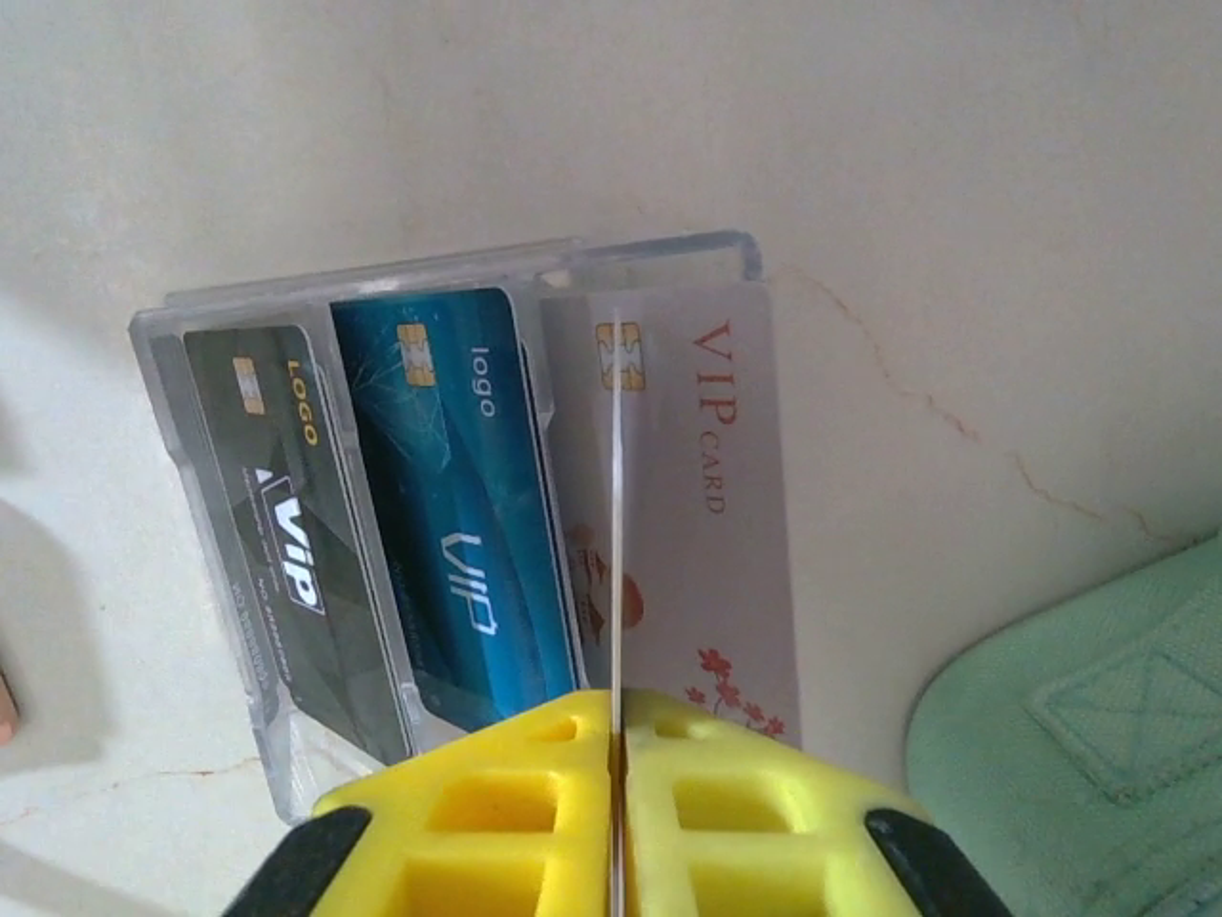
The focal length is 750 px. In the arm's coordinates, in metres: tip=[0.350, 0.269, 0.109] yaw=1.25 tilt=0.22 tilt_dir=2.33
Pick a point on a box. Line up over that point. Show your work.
Box: pixel (461, 268)
Going straight down, the gripper lands at: (592, 580)
Gap right in the picture ~ -0.025 m
Gap up in the picture ~ 0.054 m
Picture right, in the arm's axes = (cos(yaw), sin(yaw)) = (cos(1.25), sin(1.25)) = (0.315, 0.949)
Picture up, in the arm's axes = (-sin(yaw), cos(yaw)) = (-0.949, 0.315)
Move = gap right * picture right + gap up * picture up = -0.025 * (0.315, 0.949) + 0.054 * (-0.949, 0.315) = (-0.059, -0.007) m
Goal = tip + move = (0.350, 0.269) + (-0.059, -0.007) = (0.291, 0.262) m
Distance to move = sqrt((-0.059)**2 + (-0.007)**2) = 0.059 m
Lined up already (within 0.02 m)? 0.059 >= 0.02, so no
